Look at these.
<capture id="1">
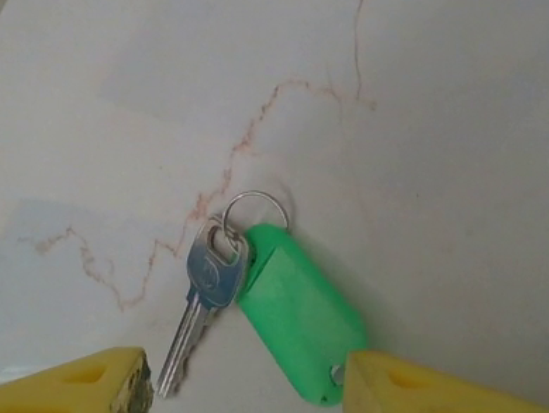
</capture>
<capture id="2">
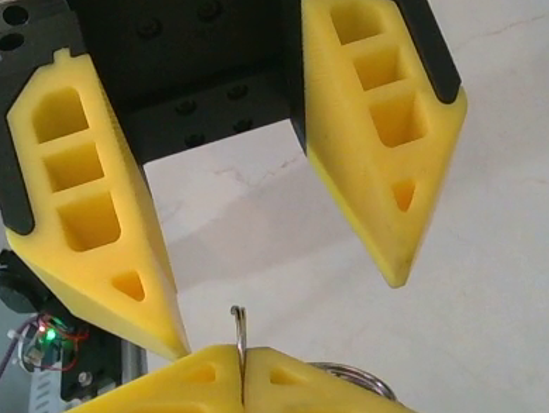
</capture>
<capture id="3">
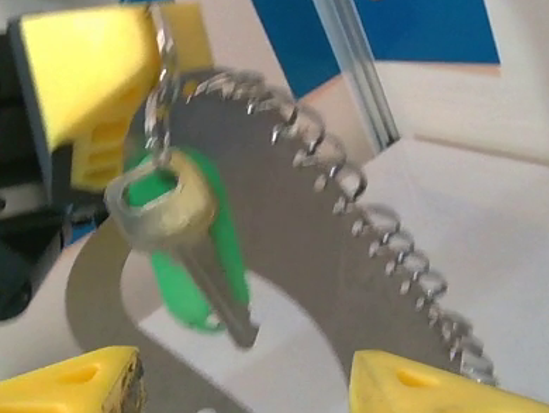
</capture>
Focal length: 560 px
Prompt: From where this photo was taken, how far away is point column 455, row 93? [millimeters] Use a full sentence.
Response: The distance between the lens and point column 455, row 93 is 795mm.

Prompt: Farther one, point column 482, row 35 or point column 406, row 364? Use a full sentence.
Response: Measured from the camera, the farther of point column 482, row 35 and point column 406, row 364 is point column 482, row 35.

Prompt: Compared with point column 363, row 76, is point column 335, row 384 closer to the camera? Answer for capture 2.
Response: yes

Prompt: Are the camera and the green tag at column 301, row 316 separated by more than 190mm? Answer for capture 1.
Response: no

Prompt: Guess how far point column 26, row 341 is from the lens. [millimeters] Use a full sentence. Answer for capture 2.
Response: From where the picture was taken, point column 26, row 341 is about 600mm away.

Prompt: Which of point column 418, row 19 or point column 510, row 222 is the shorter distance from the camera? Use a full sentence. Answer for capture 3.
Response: Measured from the camera, the closer of point column 418, row 19 and point column 510, row 222 is point column 510, row 222.

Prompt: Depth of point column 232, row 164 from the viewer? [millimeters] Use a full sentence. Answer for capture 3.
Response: From the lens, point column 232, row 164 is about 126mm away.

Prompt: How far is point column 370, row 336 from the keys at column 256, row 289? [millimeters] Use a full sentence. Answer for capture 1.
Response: The keys at column 256, row 289 lies at a distance from point column 370, row 336 of about 30mm.

